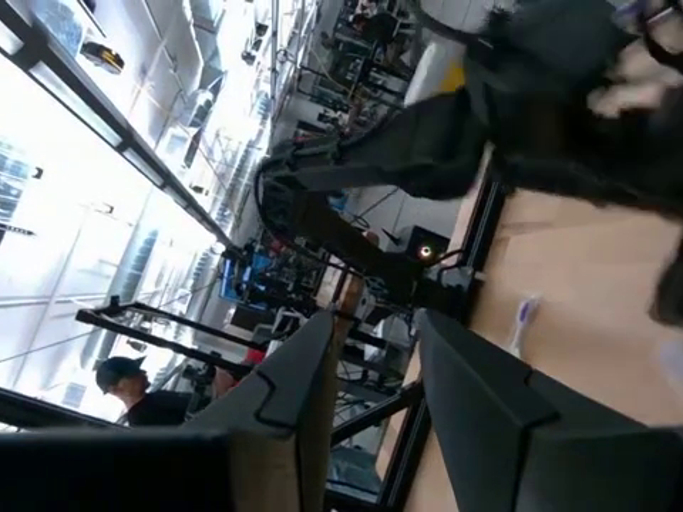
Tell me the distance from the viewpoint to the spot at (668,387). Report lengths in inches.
13.9 in from the camera.
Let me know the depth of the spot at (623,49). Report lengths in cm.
Somewhere near 23.2 cm.
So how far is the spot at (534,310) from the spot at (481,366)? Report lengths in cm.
Somewhere around 53.6 cm.
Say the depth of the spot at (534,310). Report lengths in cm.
About 56.6 cm.
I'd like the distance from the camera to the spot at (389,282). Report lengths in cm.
71.0 cm or so.
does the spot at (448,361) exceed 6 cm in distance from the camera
Yep
